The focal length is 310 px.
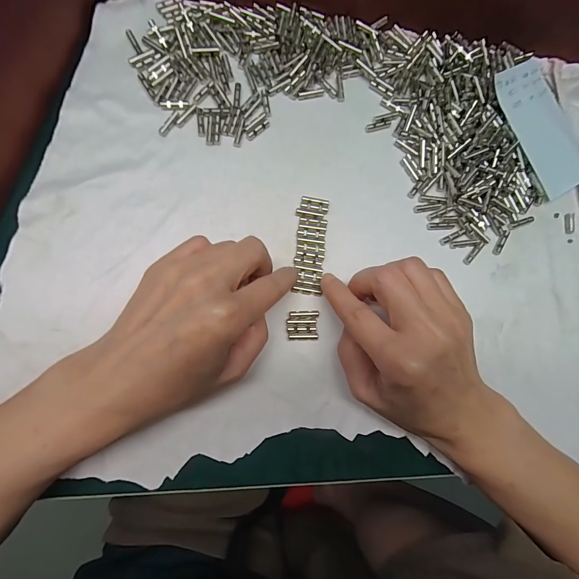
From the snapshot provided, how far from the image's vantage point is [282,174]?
0.230 m

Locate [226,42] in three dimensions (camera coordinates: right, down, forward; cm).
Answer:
(-4.7, -18.5, 23.6)

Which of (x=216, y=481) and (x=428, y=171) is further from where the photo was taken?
(x=428, y=171)

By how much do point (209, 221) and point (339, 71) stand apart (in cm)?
15.6

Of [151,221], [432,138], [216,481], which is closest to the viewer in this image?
[216,481]

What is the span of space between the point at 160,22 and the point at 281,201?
0.532 ft

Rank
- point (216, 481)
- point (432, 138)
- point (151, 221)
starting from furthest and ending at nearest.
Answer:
1. point (432, 138)
2. point (151, 221)
3. point (216, 481)

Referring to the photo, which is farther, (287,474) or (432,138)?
(432,138)

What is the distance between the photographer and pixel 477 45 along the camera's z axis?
25.2 centimetres

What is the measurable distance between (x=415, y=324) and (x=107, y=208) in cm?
20.9

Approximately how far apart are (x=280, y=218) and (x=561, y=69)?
0.274 meters

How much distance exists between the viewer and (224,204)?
221 millimetres

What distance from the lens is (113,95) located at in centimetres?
22.5

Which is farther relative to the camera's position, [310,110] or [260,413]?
[310,110]

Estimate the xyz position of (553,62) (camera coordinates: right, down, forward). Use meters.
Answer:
(0.222, -0.191, 0.264)

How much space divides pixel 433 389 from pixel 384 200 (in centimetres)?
14.1

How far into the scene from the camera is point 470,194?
0.234 metres

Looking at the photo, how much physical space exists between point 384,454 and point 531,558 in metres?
0.091

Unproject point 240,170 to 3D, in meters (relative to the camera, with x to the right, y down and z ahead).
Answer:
(-0.036, -0.086, 0.227)

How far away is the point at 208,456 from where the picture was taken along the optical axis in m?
0.195

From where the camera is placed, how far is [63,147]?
0.707 feet

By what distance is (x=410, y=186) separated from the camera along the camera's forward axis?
0.238m

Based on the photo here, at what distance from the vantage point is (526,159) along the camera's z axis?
9.60 inches
